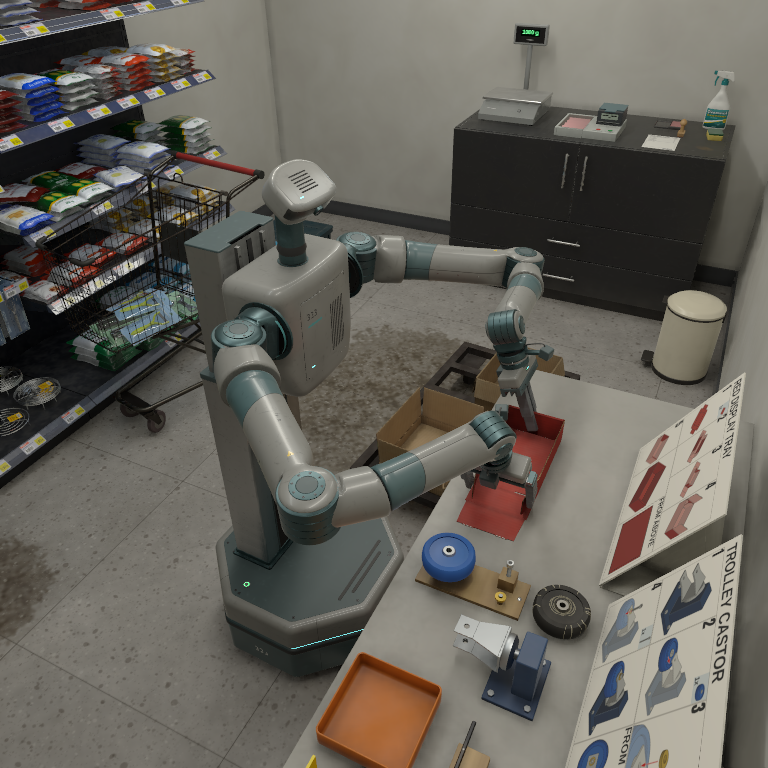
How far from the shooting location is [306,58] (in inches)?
171.69

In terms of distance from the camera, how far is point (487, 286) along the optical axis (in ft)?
13.119

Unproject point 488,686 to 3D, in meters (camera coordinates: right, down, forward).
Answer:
(0.169, 0.490, 1.114)

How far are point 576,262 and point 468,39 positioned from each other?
141.9 cm

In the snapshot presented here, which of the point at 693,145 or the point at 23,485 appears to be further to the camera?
the point at 693,145

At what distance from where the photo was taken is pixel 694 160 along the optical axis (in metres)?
3.123

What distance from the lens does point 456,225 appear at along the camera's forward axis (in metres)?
3.836

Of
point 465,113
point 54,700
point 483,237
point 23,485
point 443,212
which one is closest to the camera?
point 54,700

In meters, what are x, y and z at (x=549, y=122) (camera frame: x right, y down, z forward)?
(0.864, -1.365, 3.593)

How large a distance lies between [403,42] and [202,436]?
103.62 inches

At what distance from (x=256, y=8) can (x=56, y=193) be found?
218.9 centimetres

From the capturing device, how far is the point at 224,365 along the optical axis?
1298 millimetres

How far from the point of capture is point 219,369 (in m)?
1.308

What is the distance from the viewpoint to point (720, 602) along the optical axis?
0.961m

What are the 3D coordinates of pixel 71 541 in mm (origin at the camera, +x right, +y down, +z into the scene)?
(-1132, 570, 2492)

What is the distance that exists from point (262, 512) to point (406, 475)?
3.070ft

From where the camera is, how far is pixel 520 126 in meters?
3.543

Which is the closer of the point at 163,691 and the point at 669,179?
the point at 163,691

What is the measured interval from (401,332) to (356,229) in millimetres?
1358

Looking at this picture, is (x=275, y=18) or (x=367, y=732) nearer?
(x=367, y=732)

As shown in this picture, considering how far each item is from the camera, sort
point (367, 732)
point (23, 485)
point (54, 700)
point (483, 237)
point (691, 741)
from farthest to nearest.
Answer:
point (483, 237) → point (23, 485) → point (54, 700) → point (367, 732) → point (691, 741)

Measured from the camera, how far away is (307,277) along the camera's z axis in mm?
1464

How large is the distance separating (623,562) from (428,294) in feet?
9.241
